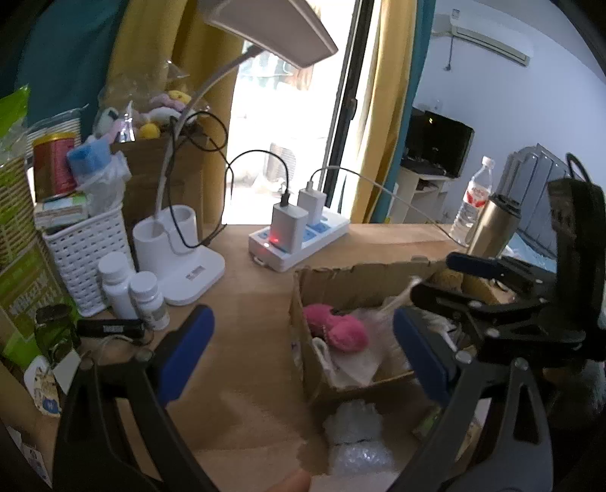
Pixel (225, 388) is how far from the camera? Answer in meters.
0.176 meters
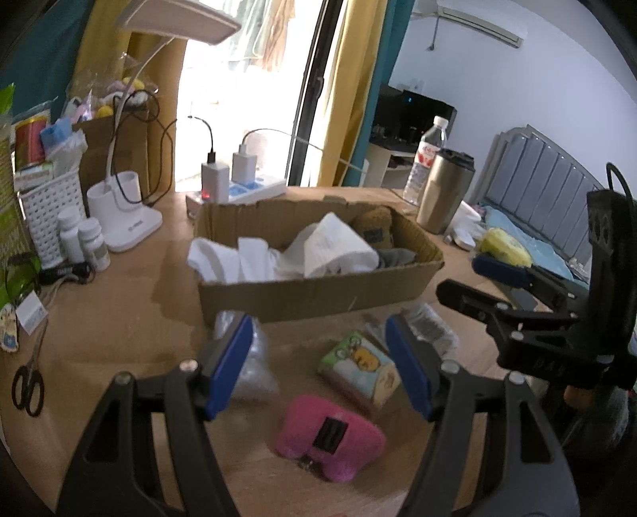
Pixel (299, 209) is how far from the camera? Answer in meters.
0.297 meters
